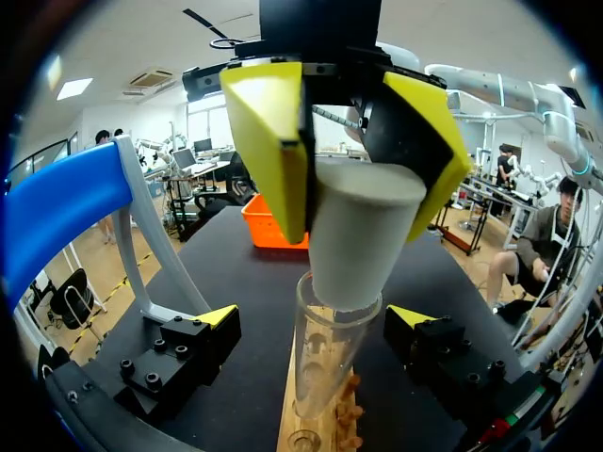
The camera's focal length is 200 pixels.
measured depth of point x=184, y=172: 1.5 m.
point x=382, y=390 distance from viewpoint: 0.2 m.
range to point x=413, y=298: 0.3 m.
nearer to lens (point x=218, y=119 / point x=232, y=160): Point x=232, y=160.
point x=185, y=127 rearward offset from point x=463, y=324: 4.4 m.
